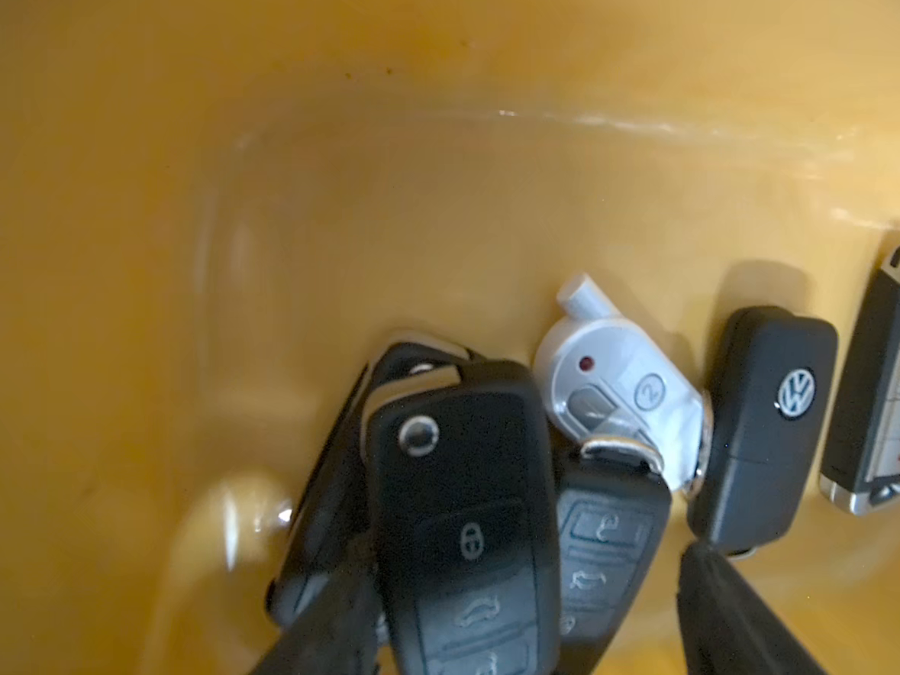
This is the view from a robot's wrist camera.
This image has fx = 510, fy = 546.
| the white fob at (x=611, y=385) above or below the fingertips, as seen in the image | above |
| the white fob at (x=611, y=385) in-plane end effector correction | 20 mm to the right / 20 mm up |
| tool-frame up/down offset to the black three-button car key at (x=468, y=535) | 13 mm up |
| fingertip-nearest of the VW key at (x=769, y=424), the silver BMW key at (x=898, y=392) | the VW key |
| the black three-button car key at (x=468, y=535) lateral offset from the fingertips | 10 mm to the left |
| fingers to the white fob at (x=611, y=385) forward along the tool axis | 31 mm |
